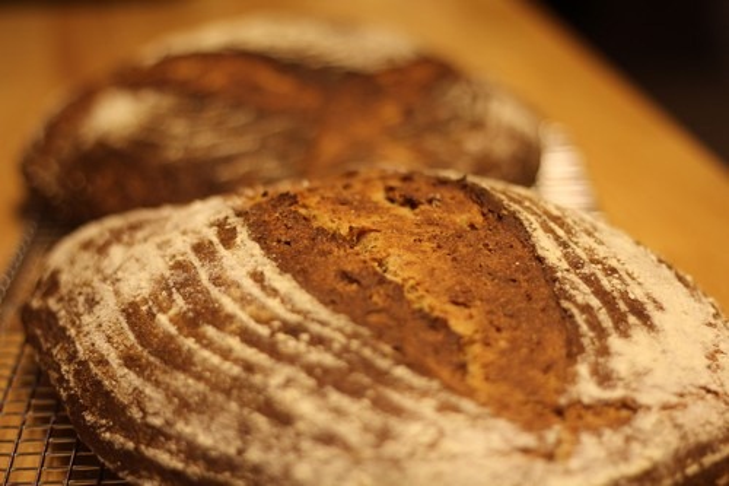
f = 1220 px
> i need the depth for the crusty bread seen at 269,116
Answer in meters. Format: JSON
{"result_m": 0.550}
